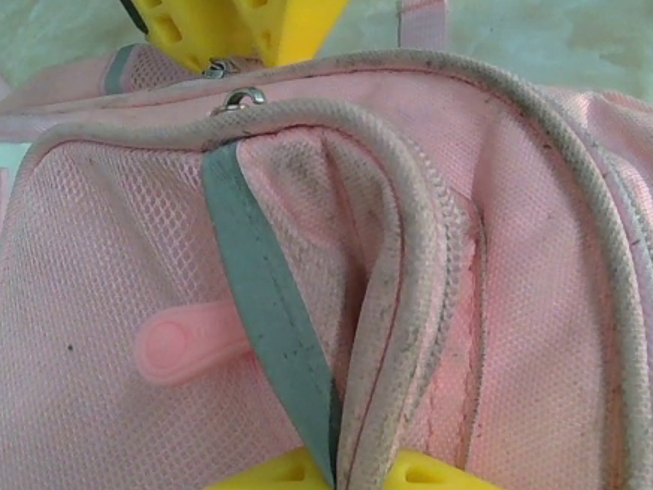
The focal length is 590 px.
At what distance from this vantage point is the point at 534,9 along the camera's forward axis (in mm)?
305

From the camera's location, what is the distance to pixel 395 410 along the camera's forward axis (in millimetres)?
80

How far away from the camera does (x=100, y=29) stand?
0.414 metres

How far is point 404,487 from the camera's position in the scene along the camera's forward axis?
0.075 m

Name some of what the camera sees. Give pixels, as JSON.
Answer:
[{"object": "zip slider", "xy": [238, 100]}, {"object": "grey strip", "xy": [263, 293]}]

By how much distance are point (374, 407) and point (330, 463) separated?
0.010 meters

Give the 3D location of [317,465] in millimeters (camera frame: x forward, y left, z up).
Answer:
(80, 1, -30)

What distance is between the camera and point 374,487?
2.89 inches

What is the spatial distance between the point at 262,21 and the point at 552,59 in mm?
168

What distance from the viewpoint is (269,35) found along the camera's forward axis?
0.613 ft

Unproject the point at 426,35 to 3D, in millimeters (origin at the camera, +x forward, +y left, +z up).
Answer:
(318, -54, 114)

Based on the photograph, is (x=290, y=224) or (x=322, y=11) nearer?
(x=290, y=224)

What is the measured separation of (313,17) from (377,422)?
0.140 metres

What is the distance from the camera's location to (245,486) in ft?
0.249

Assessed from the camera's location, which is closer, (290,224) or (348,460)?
(348,460)

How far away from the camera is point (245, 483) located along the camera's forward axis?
0.077 metres

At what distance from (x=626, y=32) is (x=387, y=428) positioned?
277mm
